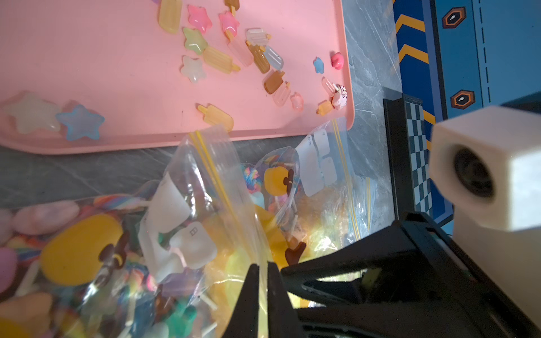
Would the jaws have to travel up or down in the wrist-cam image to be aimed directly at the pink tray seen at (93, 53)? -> up
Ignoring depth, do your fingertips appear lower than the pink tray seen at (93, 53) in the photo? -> yes
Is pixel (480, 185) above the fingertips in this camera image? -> yes
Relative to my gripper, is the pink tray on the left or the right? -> left
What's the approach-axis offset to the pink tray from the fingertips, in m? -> about 0.080 m
